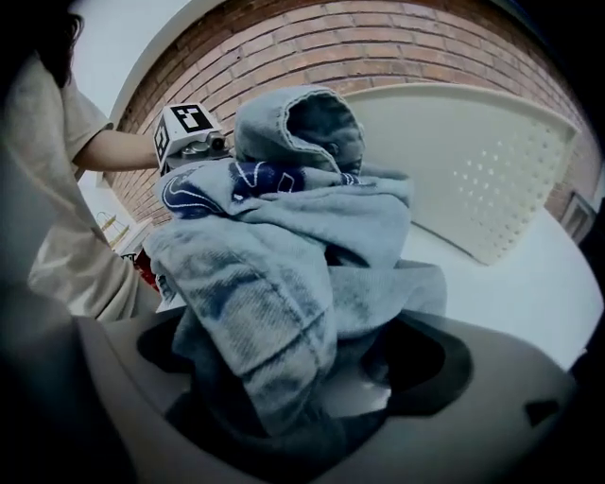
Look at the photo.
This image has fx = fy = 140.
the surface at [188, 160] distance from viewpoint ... 147 mm
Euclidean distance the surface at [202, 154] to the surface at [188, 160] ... 22 mm
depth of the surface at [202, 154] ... 158 mm
